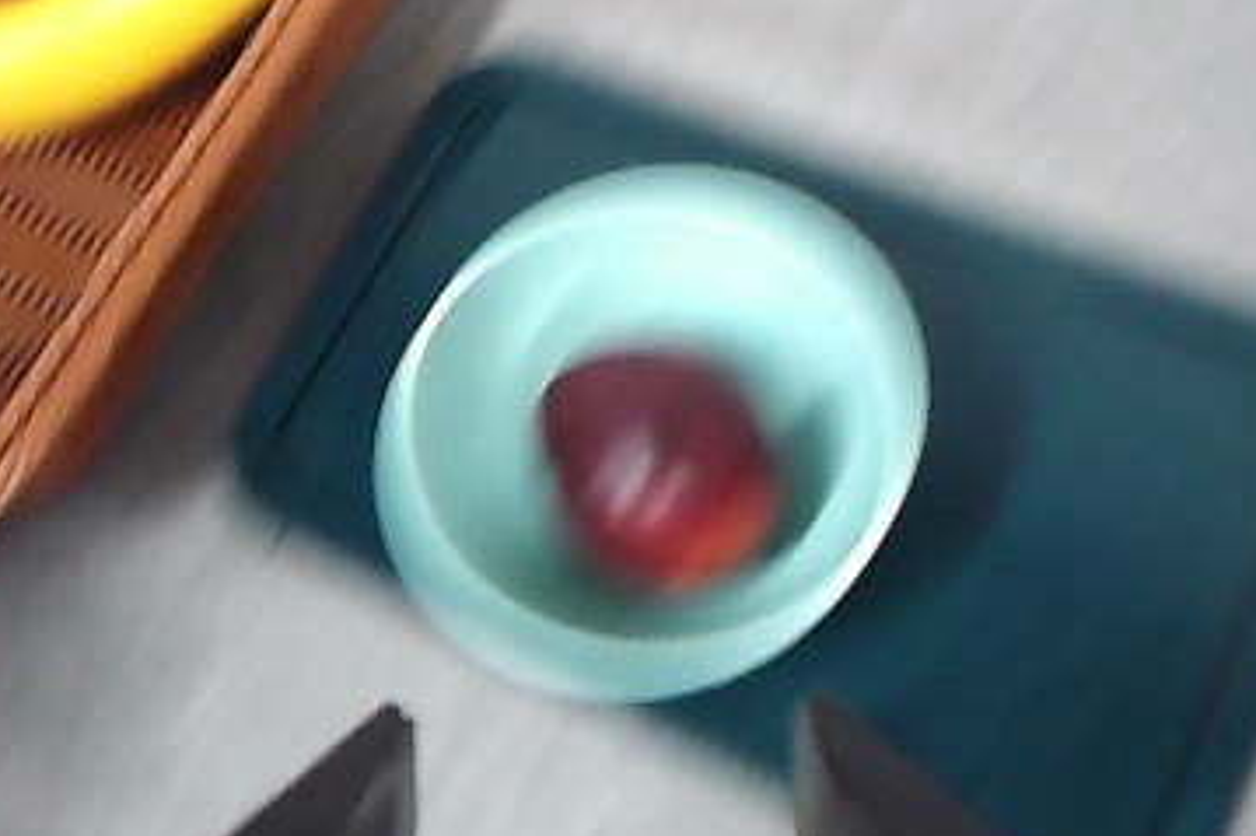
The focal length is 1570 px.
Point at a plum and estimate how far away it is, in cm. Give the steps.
Position in the image: (666, 477)
Edge pixels: (623, 350), (702, 586)
Span in the image = √((702 - 623)² + (586 - 350)²) = 249 px
Physical span ≈ 5.6 cm
Distance from the camera = focal length × physical span / span in the image = 1570 × 5.6 / 249 = 35.3 cm
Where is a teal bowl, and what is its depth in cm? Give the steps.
Position in the image: (715, 260)
Edge pixels: (487, 662), (814, 203)
Span in the image = √((814 - 487)² + (662 - 203)²) = 564 px
Physical span ≈ 12.9 cm
Distance from the camera = focal length × physical span / span in the image = 1570 × 12.9 / 564 = 35.9 cm
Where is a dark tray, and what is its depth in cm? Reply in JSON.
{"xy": [1072, 627], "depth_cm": 37.2}
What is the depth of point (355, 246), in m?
0.45
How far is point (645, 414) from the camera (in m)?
0.35
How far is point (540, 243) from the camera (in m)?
0.38
